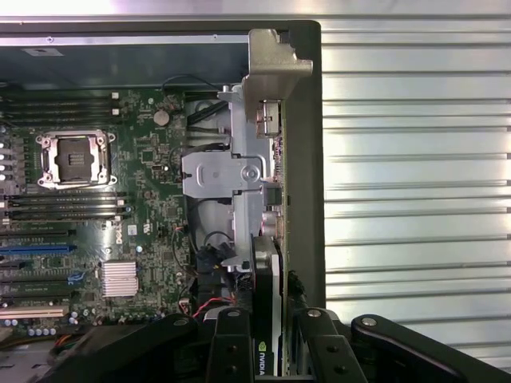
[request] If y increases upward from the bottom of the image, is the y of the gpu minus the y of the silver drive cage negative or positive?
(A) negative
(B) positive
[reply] A
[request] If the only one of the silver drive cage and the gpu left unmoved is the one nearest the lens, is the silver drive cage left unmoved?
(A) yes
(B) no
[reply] B
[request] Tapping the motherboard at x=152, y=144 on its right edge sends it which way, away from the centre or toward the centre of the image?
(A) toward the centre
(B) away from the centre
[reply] B
